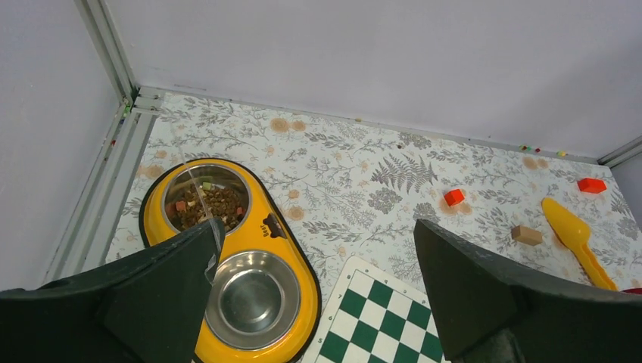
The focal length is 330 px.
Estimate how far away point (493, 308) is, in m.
0.081
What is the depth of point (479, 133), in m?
0.789
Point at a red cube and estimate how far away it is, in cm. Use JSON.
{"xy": [591, 185], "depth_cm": 77.4}
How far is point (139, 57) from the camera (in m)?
0.607
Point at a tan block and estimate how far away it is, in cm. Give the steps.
Position in the image: (527, 236)
Edges: (512, 230), (542, 240)
Size in pixels = sqrt((542 - 512)^2 + (240 - 230)^2) = 32 px
True size ≈ 6.0 cm
Depth = focal length * true size / size in pixels = 330 * 6.0 / 32 = 61.9 cm
